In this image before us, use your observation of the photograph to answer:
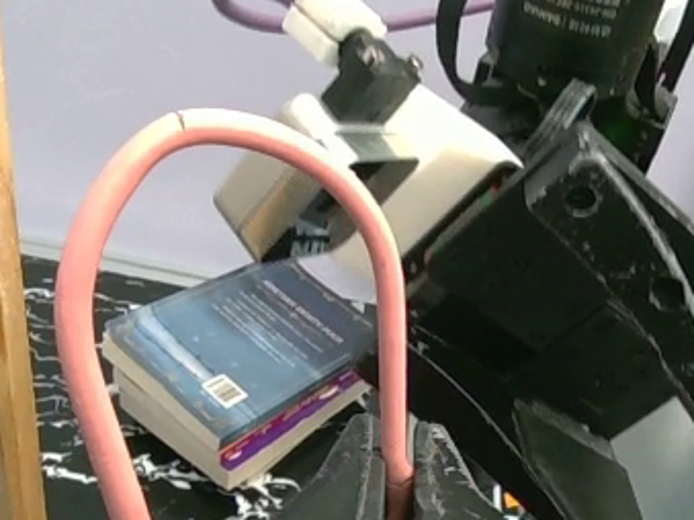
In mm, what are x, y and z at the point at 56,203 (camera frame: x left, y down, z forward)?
(331, -63, 954)

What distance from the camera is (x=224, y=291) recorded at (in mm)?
748

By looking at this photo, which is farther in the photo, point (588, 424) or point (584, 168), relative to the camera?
point (588, 424)

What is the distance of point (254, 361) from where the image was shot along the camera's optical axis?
0.687 m

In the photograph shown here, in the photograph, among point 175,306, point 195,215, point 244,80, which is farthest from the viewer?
point 195,215

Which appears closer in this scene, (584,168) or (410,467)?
(410,467)

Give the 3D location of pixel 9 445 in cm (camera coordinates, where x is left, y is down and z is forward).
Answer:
(9.1, 5.0, 22.0)

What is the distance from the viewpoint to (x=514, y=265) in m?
0.225

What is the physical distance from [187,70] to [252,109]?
75 mm

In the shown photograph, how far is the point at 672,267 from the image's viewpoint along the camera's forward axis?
199mm

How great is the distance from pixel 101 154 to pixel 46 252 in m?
0.123

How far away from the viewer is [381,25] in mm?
211

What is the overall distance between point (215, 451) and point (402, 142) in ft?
1.502

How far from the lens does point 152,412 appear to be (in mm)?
667

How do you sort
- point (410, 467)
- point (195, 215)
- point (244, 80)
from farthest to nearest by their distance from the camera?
point (195, 215), point (244, 80), point (410, 467)

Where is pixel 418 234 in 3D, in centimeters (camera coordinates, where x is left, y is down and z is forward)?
(-2.1, -0.7, 23.3)

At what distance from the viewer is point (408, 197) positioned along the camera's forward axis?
0.748ft

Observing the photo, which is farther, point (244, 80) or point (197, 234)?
point (197, 234)

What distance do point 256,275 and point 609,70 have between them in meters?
0.544

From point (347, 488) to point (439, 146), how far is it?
0.430ft

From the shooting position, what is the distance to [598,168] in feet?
0.647

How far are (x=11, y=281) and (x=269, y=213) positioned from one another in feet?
0.210

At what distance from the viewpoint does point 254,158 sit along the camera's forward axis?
0.208m
